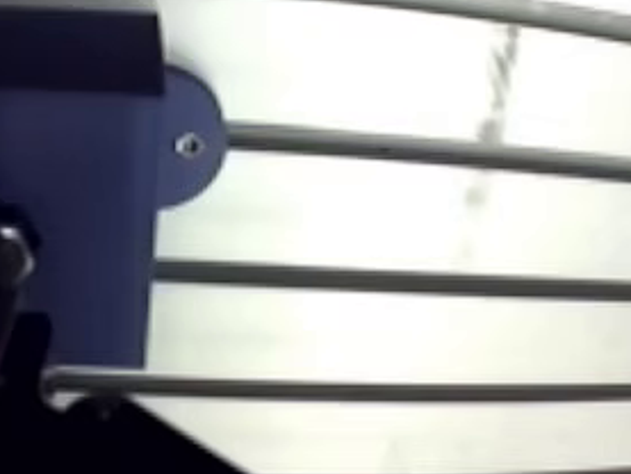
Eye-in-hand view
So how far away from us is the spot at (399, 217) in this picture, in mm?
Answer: 293 millimetres.
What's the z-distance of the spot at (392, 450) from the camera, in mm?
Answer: 348 millimetres.
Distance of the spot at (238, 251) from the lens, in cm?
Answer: 28.8 centimetres.
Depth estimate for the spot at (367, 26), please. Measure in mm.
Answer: 258 millimetres.
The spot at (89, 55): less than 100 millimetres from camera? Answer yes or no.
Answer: No.
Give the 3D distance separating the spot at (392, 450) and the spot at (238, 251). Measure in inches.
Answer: 4.6 inches.
